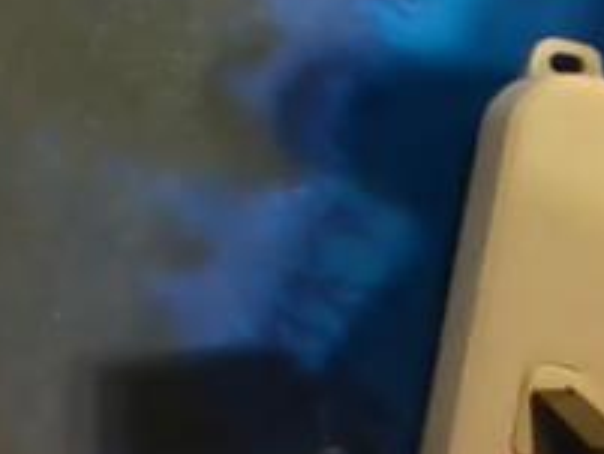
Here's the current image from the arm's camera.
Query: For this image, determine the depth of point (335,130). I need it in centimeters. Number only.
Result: 26.6
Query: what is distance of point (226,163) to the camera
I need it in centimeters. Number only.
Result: 26.3
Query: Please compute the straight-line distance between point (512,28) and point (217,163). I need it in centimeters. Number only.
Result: 6.5
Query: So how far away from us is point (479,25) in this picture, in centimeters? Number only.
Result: 27.0
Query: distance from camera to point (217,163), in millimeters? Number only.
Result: 263
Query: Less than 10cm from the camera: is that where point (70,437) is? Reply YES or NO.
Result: NO
